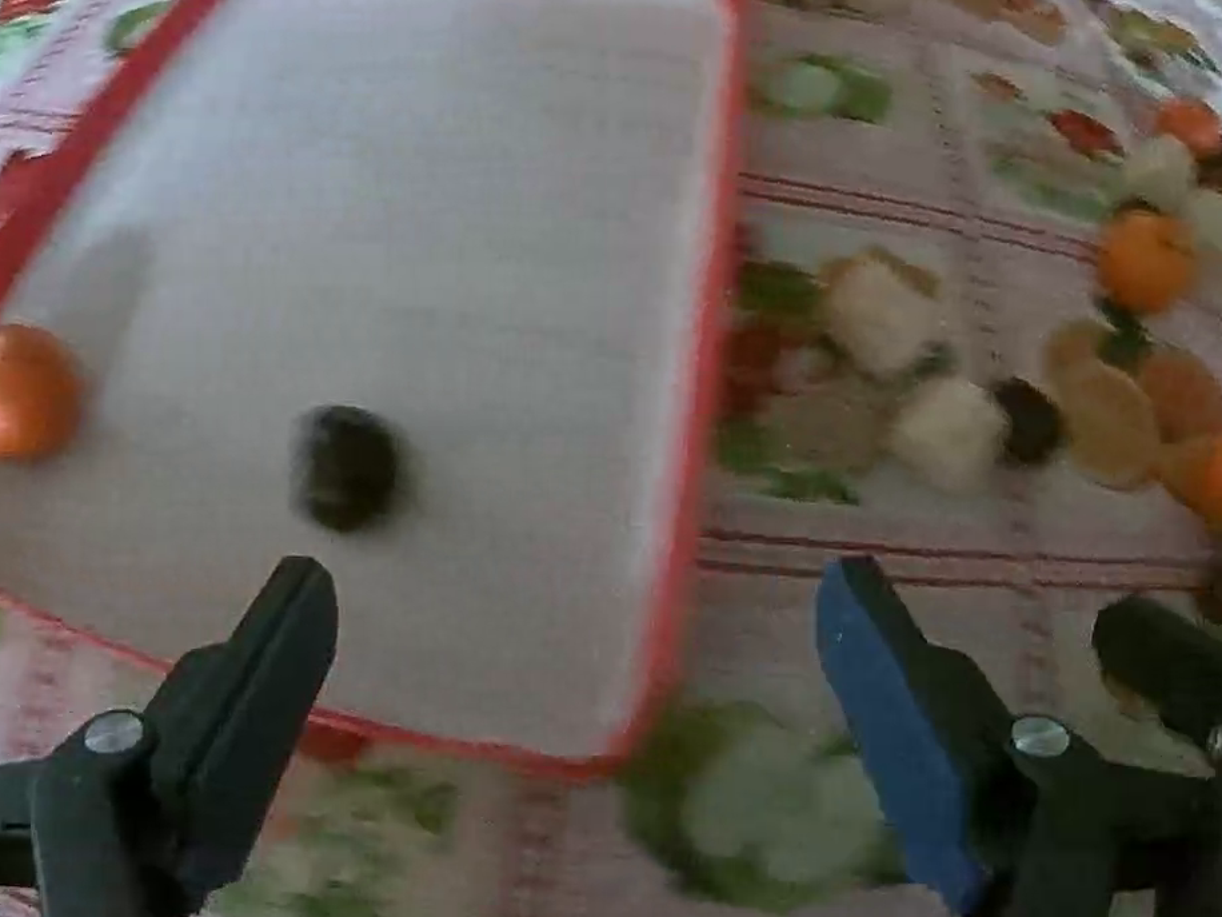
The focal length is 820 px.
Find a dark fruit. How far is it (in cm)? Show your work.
Pixel: (344, 453)
Endpoints: (348, 407), (348, 531)
Apparent size = 531 - 407 = 124 px
Physical size ≈ 2.7 cm
Depth = focal length × physical size / apparent size = 820 × 2.7 / 124 = 17.9 cm
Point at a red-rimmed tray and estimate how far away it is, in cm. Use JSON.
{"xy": [426, 175], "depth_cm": 25.0}
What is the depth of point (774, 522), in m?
0.20
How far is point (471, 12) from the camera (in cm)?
30.2
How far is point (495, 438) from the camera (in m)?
0.20
